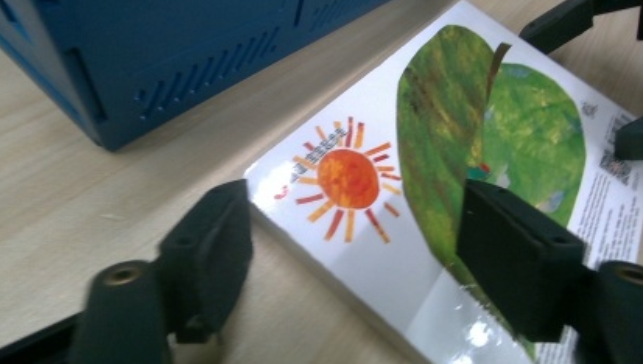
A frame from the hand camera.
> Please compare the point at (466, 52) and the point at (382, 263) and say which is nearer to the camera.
The point at (382, 263).
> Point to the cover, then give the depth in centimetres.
(460, 128), 14.2 centimetres
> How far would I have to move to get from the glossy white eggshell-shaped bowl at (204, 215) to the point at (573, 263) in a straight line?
The camera can't see the glossy white eggshell-shaped bowl from here.
